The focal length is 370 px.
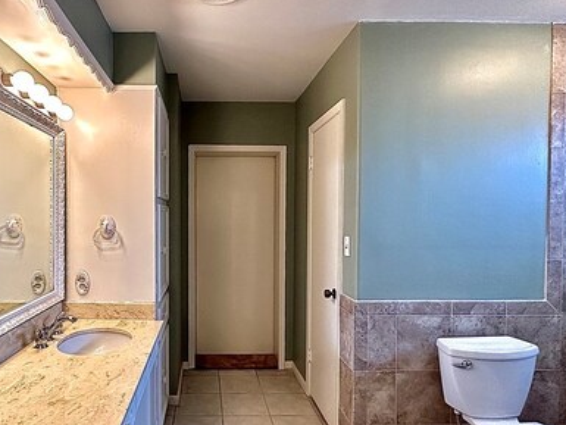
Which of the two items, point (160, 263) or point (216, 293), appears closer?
point (160, 263)

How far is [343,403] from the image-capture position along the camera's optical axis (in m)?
2.19

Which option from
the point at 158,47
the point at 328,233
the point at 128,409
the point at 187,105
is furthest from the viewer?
the point at 187,105

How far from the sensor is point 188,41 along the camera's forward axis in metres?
2.15

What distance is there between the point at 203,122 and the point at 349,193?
1.68 m

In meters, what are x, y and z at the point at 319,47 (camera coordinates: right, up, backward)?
(0.19, 1.00, -2.38)

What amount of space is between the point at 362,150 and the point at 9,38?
1693 mm

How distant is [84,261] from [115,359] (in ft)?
2.33

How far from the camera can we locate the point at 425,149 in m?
2.14

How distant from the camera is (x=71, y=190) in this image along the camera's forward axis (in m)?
1.83

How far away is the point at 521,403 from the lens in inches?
78.5

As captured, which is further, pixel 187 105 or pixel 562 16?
pixel 187 105

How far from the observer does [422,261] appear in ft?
6.97

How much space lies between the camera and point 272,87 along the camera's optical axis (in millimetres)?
3050

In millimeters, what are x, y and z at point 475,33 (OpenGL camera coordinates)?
(968, 938, -2220)

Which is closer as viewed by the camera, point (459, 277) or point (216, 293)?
point (459, 277)

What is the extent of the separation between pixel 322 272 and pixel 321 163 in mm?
758

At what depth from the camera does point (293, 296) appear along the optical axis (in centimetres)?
339

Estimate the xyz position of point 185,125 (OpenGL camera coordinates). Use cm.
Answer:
(-90, 78, -324)

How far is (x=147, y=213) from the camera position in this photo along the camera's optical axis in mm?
1928

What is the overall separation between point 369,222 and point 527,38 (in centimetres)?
128

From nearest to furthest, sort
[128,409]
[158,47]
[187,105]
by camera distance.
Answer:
[128,409] < [158,47] < [187,105]

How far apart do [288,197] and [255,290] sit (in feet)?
3.09
